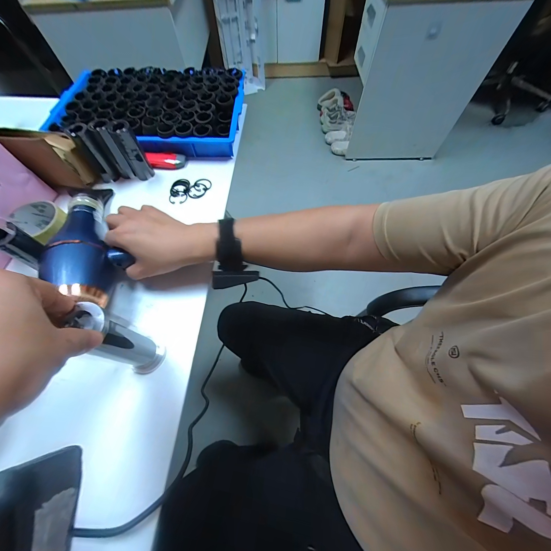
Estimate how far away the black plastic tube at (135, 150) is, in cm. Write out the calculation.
Edges: (115, 122), (149, 178)
Actual size ≈ 12.5 cm
Apparent size = √((149 - 115)² + (178 - 122)²) = 66 px
Focal length ≈ 240 px
Distance from the camera = focal length × actual size / apparent size = 240 × 12.5 / 66 = 45.5 cm
